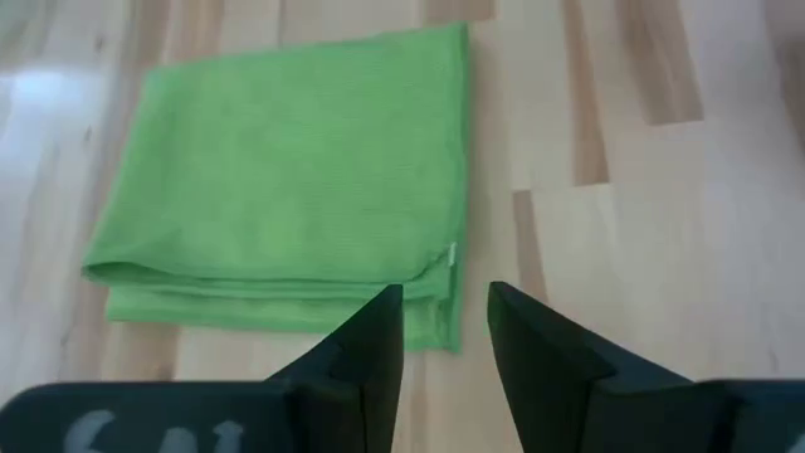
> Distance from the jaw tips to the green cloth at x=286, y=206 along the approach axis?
11.6 cm
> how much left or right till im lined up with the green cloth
Left: 7.6 cm
